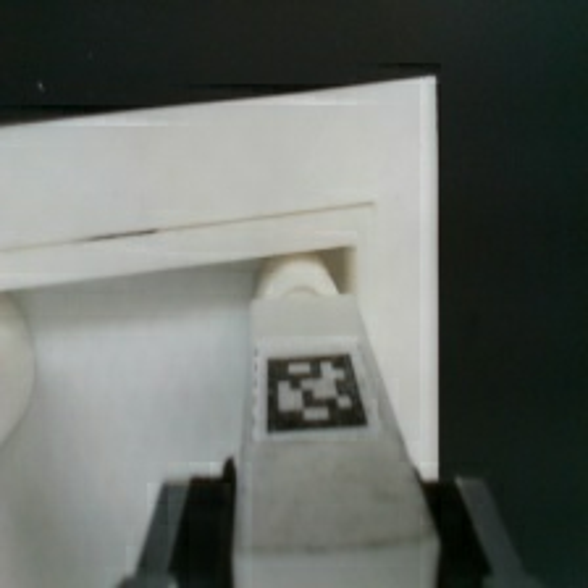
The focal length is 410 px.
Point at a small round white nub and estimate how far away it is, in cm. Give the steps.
Location: (300, 274)
Endpoints: (260, 278), (328, 274)
Size in the image = √((328 - 260)² + (278 - 274)²) = 68 px
Actual size ≈ 2.3 cm
Depth = focal length × actual size / size in the image = 410 × 2.3 / 68 = 13.9 cm
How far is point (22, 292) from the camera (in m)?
0.155
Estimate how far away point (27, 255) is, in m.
0.128
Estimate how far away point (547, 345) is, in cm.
17.4
